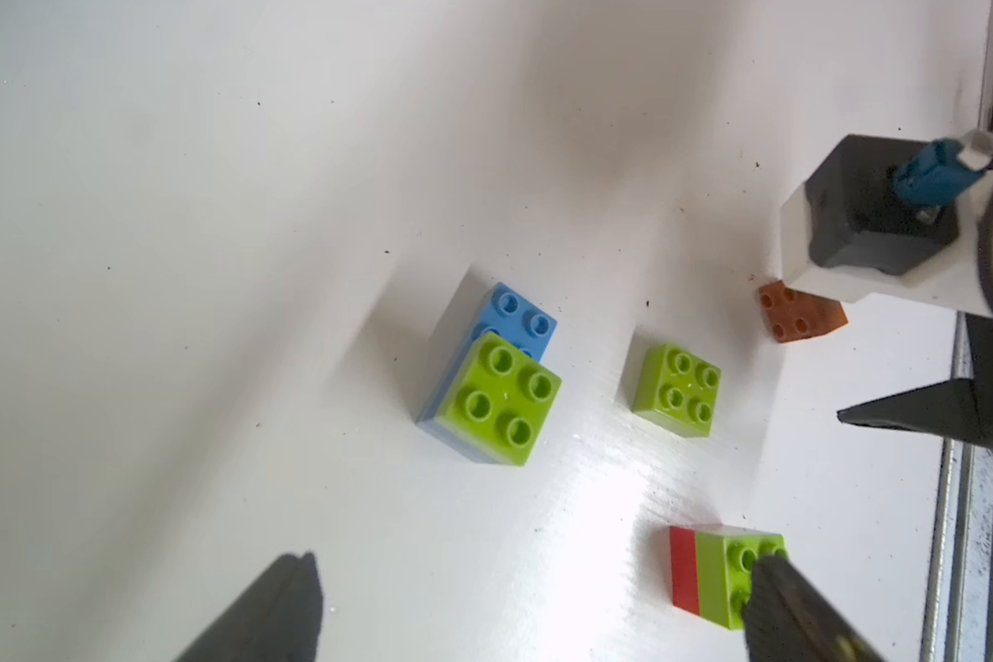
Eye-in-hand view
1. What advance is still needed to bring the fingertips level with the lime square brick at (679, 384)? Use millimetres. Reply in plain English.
Only counting the approach direction, the lime square brick at (679, 384) is forward of the fingertip plane by 148 millimetres.
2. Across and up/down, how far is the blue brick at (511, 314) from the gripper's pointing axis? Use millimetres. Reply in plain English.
The sideways and vertical offset from the gripper's axis to the blue brick at (511, 314) is 9 millimetres left and 35 millimetres down.
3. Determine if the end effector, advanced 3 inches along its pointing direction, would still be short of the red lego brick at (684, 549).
Yes
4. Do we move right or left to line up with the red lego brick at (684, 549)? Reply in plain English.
Relative to the gripper, the red lego brick at (684, 549) is on the right.
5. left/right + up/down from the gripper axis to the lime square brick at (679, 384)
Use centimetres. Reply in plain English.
Aligning the claw with the lime square brick at (679, 384) in the gripper frame takes 6.8 centimetres right and 7.7 centimetres down.
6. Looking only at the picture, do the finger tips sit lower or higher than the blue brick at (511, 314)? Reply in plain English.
In the picture, the finger tips appear lower than the blue brick at (511, 314).
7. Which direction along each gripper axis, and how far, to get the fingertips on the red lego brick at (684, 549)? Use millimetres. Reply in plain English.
The TCP reaches the red lego brick at (684, 549) after a tool-frame translation of 67 millimetres right, 131 millimetres down and 108 millimetres forward.
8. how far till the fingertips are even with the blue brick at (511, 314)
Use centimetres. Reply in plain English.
Counting only the direction the gripper points, the blue brick at (511, 314) is ahead of the jaw tips by 13.8 centimetres.
